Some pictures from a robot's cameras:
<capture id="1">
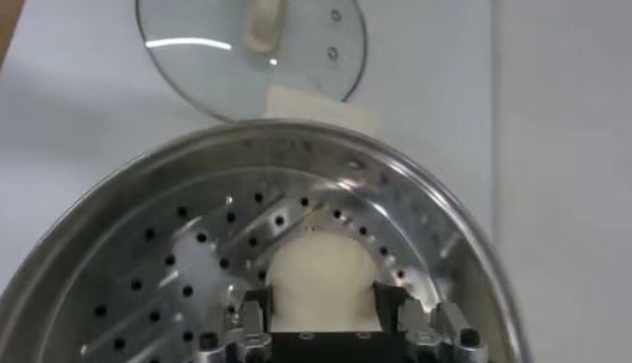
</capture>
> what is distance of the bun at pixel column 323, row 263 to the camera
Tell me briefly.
23.0 cm.
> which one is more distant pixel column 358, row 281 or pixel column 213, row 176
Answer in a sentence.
I'd go with pixel column 213, row 176.
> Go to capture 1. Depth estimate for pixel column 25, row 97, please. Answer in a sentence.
I'd say 38.7 cm.
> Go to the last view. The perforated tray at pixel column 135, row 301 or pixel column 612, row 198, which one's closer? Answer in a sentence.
The perforated tray at pixel column 135, row 301 is closest.
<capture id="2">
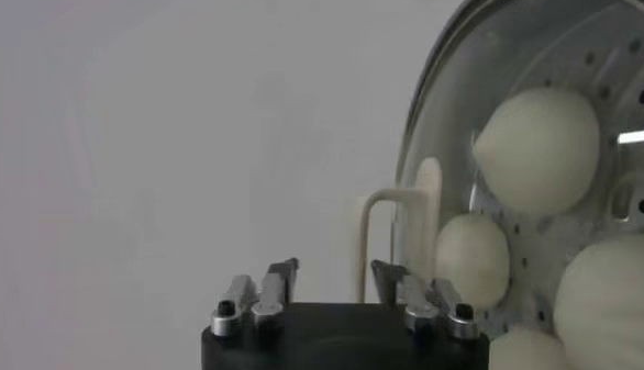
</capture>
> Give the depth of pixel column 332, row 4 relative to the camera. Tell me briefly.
Roughly 49.1 cm from the viewpoint.
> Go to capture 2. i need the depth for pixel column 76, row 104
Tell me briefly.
Roughly 45.5 cm from the viewpoint.
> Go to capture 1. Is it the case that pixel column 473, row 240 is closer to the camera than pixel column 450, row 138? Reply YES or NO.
YES.
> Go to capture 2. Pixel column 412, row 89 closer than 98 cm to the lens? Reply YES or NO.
YES.
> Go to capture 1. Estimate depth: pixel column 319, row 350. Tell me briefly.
Roughly 15.3 cm.
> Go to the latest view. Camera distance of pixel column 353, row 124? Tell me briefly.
50.0 cm, roughly.
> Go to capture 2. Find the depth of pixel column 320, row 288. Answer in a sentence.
It's 50.5 cm away.
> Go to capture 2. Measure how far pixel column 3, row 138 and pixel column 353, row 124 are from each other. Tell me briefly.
Looks like 44.5 cm.
